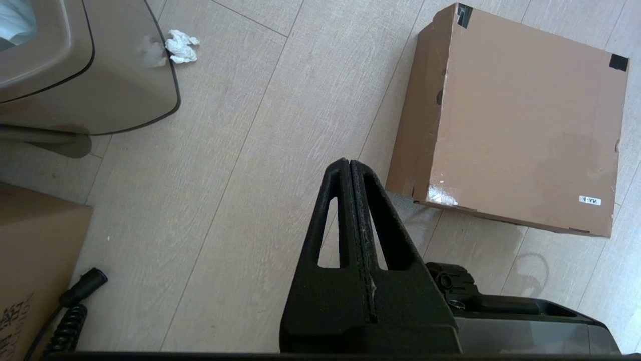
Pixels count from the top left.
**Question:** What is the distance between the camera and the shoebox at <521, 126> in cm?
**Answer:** 49.7 cm.

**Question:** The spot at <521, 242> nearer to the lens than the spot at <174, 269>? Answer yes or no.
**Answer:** No.

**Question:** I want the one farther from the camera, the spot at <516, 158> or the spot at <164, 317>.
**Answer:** The spot at <164, 317>.

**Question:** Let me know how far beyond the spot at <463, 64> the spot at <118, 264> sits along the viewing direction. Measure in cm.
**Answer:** 7.7 cm.

